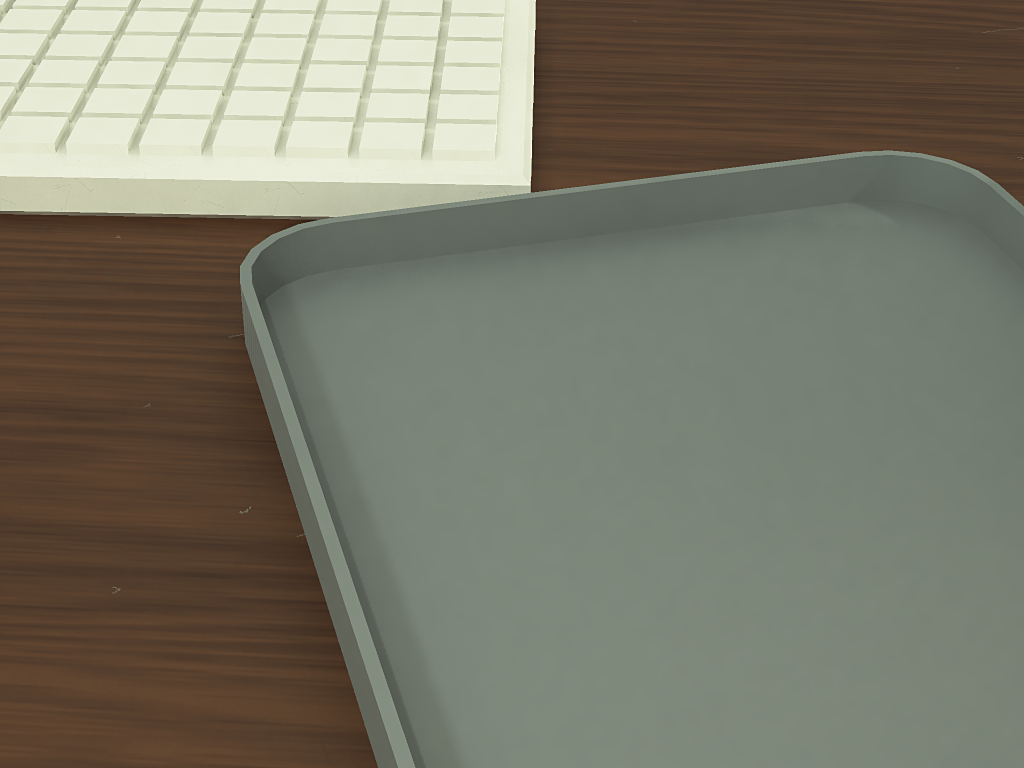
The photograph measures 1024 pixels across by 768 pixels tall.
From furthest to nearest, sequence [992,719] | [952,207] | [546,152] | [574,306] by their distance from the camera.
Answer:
[546,152] → [952,207] → [574,306] → [992,719]

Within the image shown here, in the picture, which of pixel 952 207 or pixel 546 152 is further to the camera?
pixel 546 152

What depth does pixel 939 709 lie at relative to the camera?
12.32 inches

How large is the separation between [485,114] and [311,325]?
0.316 feet

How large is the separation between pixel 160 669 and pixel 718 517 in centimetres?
11.2

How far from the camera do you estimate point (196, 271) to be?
17.53 inches

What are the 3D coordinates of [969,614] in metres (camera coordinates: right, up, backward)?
(0.085, -0.043, -0.334)

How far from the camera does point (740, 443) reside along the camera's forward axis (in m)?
0.38

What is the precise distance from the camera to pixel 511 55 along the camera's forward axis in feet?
1.72

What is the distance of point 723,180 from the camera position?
1.504 ft

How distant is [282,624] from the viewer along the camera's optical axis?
13.18 inches

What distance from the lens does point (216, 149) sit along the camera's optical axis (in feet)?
1.53

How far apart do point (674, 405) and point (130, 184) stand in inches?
6.32

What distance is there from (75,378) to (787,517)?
16.2 centimetres

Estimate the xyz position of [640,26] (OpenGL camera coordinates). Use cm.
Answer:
(4.1, 11.5, -58.2)

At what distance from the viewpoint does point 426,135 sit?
1.573 feet

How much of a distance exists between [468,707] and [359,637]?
0.075 feet

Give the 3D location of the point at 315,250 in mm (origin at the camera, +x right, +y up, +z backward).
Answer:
(-47, 32, -435)

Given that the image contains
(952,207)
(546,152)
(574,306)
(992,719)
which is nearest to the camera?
(992,719)

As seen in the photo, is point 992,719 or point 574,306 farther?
point 574,306

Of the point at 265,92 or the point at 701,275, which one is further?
the point at 265,92

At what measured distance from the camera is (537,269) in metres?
0.44
